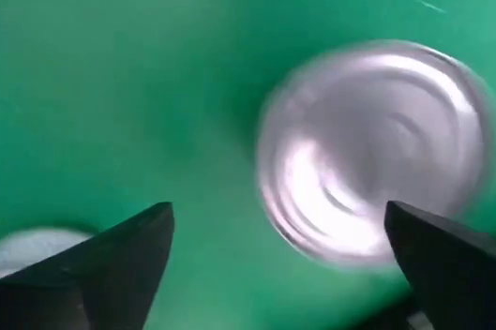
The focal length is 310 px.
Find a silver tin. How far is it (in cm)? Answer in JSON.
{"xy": [374, 136], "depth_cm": 14.3}
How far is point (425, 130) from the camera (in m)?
0.143
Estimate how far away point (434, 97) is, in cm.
14.0
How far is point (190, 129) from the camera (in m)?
0.139
